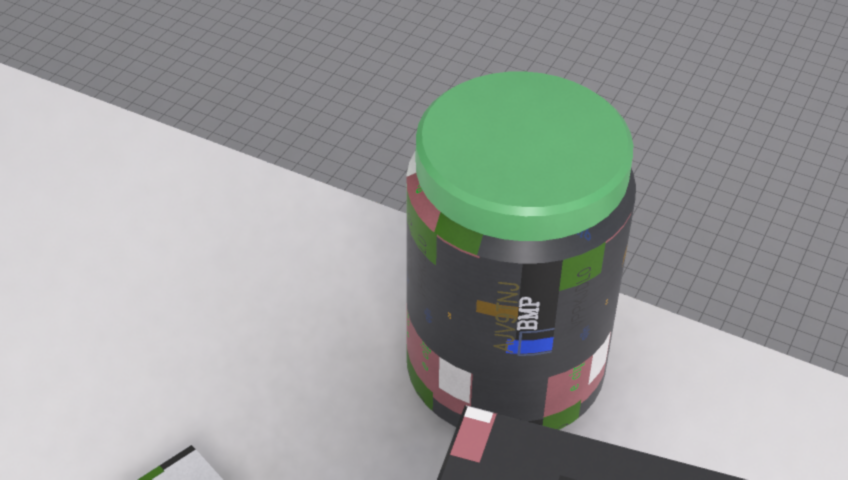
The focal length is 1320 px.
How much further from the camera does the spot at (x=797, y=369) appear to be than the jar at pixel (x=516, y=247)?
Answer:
about 0.100 meters
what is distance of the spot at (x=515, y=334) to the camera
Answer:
about 0.443 meters
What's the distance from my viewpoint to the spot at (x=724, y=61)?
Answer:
about 1.697 meters
